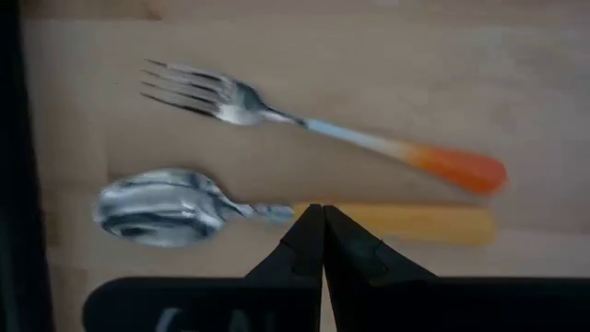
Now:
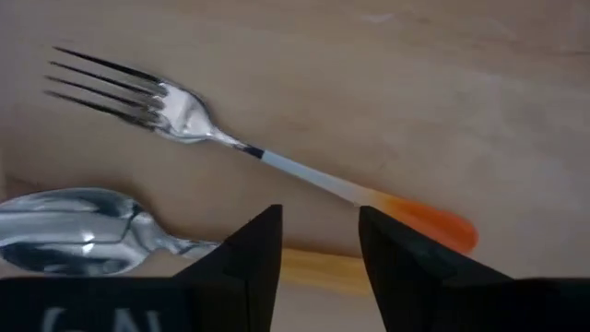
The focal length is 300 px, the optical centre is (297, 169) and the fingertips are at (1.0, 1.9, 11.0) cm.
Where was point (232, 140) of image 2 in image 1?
[284, 118]
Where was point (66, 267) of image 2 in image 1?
[158, 236]
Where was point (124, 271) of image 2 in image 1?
[207, 238]
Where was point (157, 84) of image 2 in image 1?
[221, 82]
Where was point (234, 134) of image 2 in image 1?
[285, 113]
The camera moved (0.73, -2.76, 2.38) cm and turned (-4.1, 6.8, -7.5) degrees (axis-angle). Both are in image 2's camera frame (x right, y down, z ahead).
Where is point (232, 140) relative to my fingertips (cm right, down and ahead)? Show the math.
Same point in image 1: (284, 118)
Lens distortion: small
Corrected for the turn = (284, 118) rotated by (4.1, -6.8, 7.5) degrees = (256, 91)
Shift in y = 91 − 140 = -49 px
Pixels from centre = 91 − 169 = -78 px
Depth = (focal length × move down − pixels from centre × move ahead) ÷ shift = (300 × (-2.76) − (-78) × 2.38) ÷ (-49) = (-828 − (-185.64)) ÷ (-49) = -642.36 ÷ (-49) = 13.1 cm
Right of the camera = (x − centre x) × depth ÷ focal length = (232 − 297) × 13.1 ÷ 300 = -2.8 cm
Down from the camera = (y − centre y) × depth ÷ focal length = (140 − 169) × 13.1 ÷ 300 = -1.3 cm
Offset = (right, down, depth) − fingertips = (-2.8, -1.3, 13.1) − (1.0, 1.9, 11.0) = (-3.8, -3.2, 2.1) cm
Between the fingers? no
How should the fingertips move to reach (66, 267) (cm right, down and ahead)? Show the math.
Same point in image 1: (158, 236)
Lens distortion: small
Corrected for the turn = (158, 236) rotated by (4.1, -6.8, 7.5) degrees = (107, 195)
Shift in y = 195 − 267 = -72 px
Pixels from centre = 195 − 169 = 26 px
Depth = (focal length × move down − pixels from centre × move ahead) ÷ shift = (300 × (-2.76) − 26 × 2.38) ÷ (-72) = (-828 − 61.88) ÷ (-72) = -889.88 ÷ (-72) = 12.4 cm
Right of the camera ≈ -9.7 cm
Down from the camera ≈ 4.1 cm
Offset = (right, down, depth) − fingertips = (-9.7, 4.1, 12.4) − (1.0, 1.9, 11.0) = (-10.7, 2.2, 1.4) cm
Between the fingers? no
